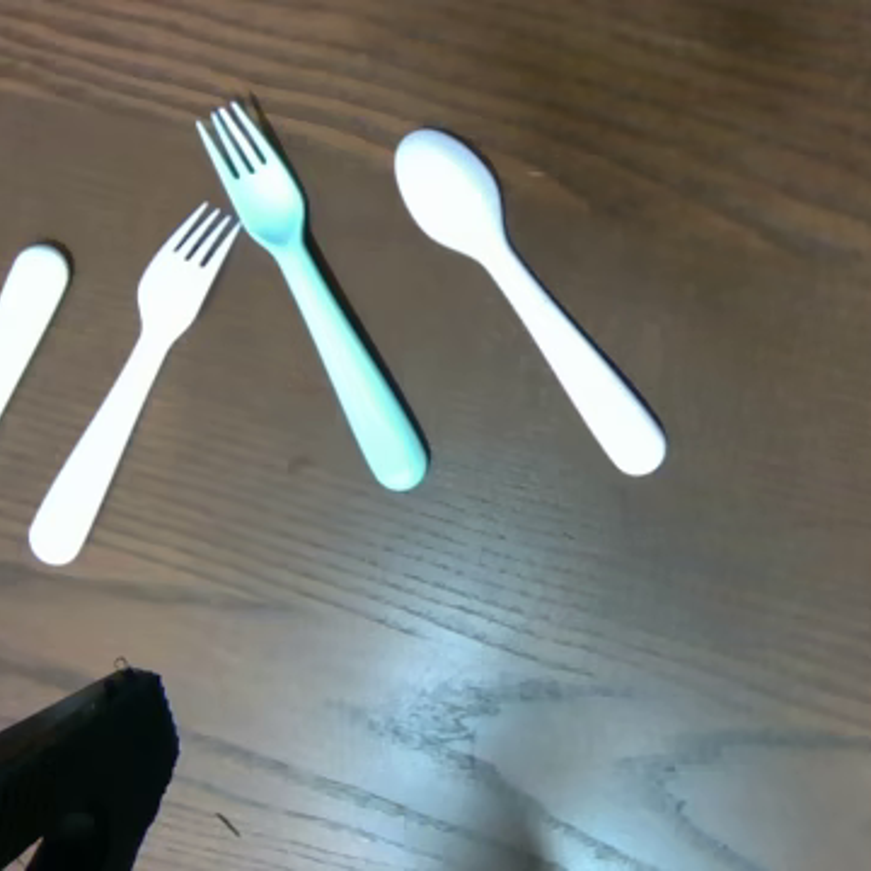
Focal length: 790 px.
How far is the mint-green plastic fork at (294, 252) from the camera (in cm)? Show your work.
Actual size ≈ 16.7 cm
Edge pixels: (222, 107), (412, 488)
Size in pixels = √((412 - 222)² + (488 - 107)²) = 426 px
Depth = focal length × actual size / size in pixels = 790 × 16.7 / 426 = 31.0 cm
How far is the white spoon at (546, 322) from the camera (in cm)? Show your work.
Actual size ≈ 16.1 cm
Edge pixels: (407, 136), (655, 467)
Size in pixels = √((655 - 407)² + (467 - 136)²) = 414 px
Depth = focal length × actual size / size in pixels = 790 × 16.1 / 414 = 30.7 cm
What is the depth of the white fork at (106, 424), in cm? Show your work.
Actual size ≈ 15.9 cm
Edge pixels: (41, 557), (211, 211)
Size in pixels = √((211 - 41)² + (557 - 211)²) = 386 px
Depth = focal length × actual size / size in pixels = 790 × 15.9 / 386 = 32.5 cm
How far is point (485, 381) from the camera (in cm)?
31.1
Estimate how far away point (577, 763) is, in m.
0.32
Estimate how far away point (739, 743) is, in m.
0.32
